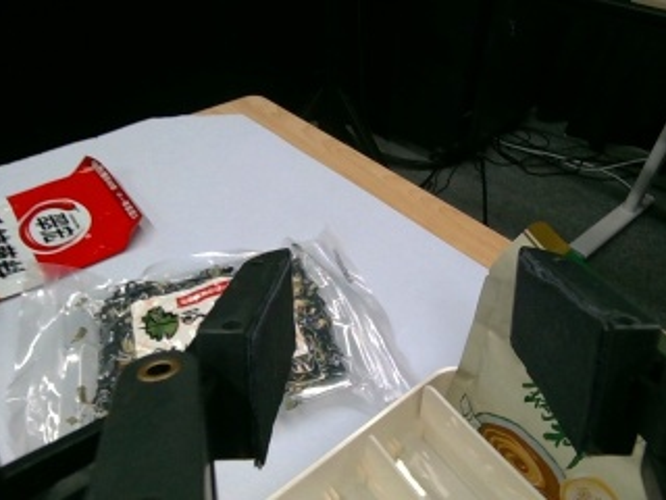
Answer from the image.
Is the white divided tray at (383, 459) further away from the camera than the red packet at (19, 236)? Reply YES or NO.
NO
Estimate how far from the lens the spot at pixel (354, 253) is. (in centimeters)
44.6 cm
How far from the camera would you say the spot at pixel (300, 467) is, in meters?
0.296 m
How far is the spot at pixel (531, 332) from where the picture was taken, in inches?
3.5 in
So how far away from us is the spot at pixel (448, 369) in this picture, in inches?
11.3 in
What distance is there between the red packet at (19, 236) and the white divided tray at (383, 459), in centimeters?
42.3 cm
